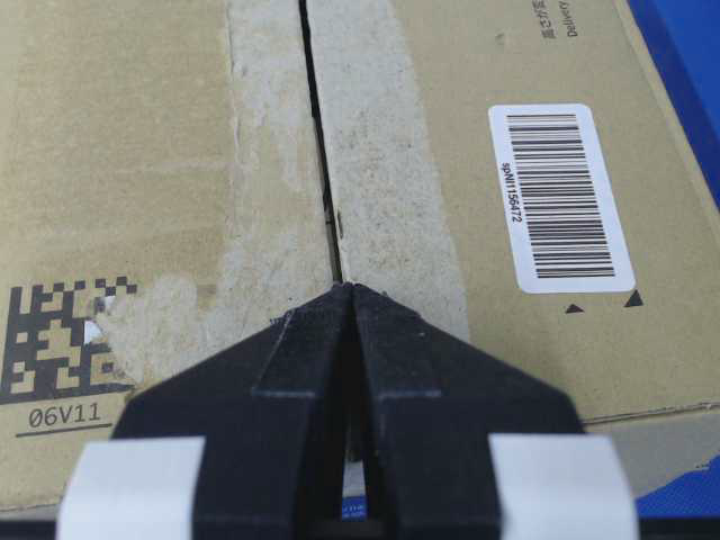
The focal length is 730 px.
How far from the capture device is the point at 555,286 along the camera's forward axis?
6.90 inches

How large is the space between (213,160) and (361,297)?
0.228 feet

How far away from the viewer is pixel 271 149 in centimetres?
19.6

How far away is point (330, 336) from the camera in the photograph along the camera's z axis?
0.401 ft

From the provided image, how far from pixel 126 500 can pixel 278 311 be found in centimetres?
9.6

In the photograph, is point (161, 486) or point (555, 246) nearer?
point (161, 486)

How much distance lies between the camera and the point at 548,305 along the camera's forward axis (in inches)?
6.81

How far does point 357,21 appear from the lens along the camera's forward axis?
8.48 inches

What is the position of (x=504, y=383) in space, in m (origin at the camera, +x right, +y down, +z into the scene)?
(0.020, 0.014, 0.100)

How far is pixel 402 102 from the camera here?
0.201 m

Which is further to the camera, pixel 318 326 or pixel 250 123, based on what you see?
pixel 250 123

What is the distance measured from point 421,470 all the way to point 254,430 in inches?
0.83

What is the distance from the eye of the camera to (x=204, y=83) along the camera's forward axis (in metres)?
0.207

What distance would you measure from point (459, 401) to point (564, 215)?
103 millimetres

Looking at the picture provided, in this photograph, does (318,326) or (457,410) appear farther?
(318,326)

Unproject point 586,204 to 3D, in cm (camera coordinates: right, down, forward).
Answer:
(5.9, -2.0, 18.6)

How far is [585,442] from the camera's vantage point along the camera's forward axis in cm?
8.2

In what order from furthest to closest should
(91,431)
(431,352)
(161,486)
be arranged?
1. (91,431)
2. (431,352)
3. (161,486)

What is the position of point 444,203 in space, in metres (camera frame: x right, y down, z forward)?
(0.023, -0.020, 0.185)

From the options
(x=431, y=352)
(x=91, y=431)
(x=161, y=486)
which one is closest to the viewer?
(x=161, y=486)

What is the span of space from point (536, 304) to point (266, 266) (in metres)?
0.065

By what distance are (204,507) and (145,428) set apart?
0.015 m

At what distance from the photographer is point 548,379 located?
164mm
